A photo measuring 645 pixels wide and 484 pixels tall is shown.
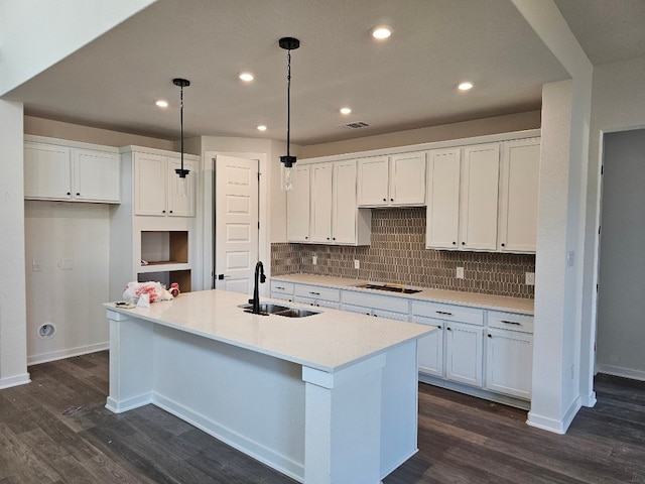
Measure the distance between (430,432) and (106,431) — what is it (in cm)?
238

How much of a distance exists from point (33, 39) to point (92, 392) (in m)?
2.94

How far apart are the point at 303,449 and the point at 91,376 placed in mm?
2740

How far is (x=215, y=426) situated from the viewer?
3.09 m

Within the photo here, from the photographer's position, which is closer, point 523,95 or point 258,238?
point 523,95

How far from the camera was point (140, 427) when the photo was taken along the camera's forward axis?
126 inches

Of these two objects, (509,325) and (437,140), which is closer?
(509,325)

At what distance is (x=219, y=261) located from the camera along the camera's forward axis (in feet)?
16.6

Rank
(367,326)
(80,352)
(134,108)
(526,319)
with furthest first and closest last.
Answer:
1. (80,352)
2. (134,108)
3. (526,319)
4. (367,326)

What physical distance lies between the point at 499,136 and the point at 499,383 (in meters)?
2.15

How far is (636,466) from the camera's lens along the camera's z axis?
9.00ft

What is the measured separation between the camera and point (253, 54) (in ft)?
9.10

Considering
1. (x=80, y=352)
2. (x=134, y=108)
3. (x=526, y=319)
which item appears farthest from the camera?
(x=80, y=352)

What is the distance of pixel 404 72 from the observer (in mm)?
3043

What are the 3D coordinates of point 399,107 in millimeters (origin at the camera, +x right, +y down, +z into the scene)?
(713, -1245, 3969)

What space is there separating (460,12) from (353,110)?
6.48ft

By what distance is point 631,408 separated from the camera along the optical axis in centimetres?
365

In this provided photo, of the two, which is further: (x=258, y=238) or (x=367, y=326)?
(x=258, y=238)

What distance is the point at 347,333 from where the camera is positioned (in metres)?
2.63

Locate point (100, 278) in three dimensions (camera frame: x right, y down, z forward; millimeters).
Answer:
(-2637, 436, 5090)

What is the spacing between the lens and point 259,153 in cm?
546

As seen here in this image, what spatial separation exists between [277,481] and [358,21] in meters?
2.66

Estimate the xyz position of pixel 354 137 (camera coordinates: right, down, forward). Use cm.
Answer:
(40, -131, 538)
